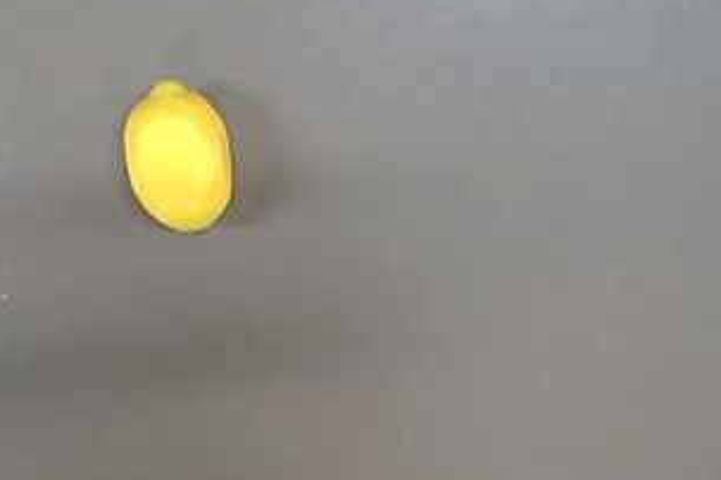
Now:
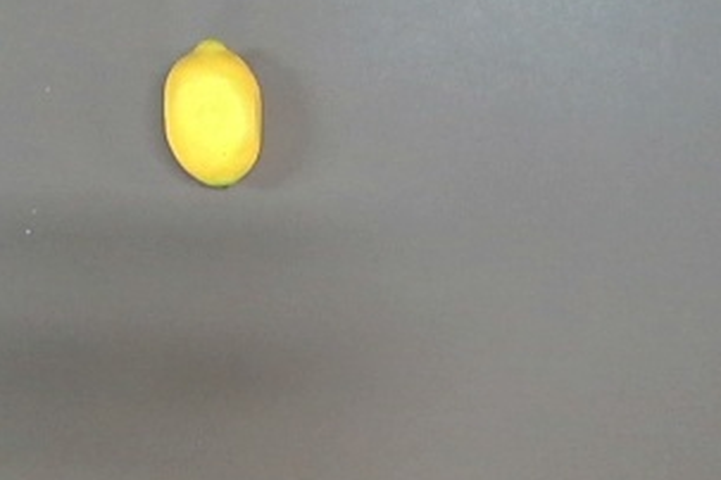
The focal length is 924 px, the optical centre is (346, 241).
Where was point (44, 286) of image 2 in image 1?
[28, 349]
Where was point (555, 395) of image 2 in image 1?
[570, 407]
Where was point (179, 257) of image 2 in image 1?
[163, 305]
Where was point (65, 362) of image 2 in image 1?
[59, 424]
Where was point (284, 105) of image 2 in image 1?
[253, 137]
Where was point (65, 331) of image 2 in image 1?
[55, 392]
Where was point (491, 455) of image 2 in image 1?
[509, 474]
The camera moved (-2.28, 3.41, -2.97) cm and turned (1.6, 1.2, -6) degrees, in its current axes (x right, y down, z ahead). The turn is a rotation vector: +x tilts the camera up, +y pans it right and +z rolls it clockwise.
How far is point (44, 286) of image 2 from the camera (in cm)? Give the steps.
Same point in image 1: (28, 349)
Lens distortion: small
Without the rotation = (28, 349) rotated by (-1.6, -1.2, 6) degrees = (-6, 341)
Shift in y = 341 - 286 = 55 px
Pixels from centre = 341 - 241 = 100 px
Depth = (focal length * move down - pixels from centre * move ahead) / shift = (924 * 3.41 - 100 * (-2.97)) / 55 = (3150.84 - (-297)) / 55 = 3447.84 / 55 = 62.7 cm
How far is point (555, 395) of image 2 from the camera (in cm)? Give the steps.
Same point in image 1: (570, 407)
Lens distortion: small
Without the rotation = (570, 407) rotated by (-1.6, -1.2, 6) degrees = (531, 454)
Shift in y = 454 - 395 = 59 px
Pixels from centre = 454 - 241 = 213 px
Depth = (focal length * move down - pixels from centre * move ahead) / shift = (924 * 3.41 - 213 * (-2.97)) / 59 = (3150.84 - (-632.61)) / 59 = 3783.45 / 59 = 64.1 cm
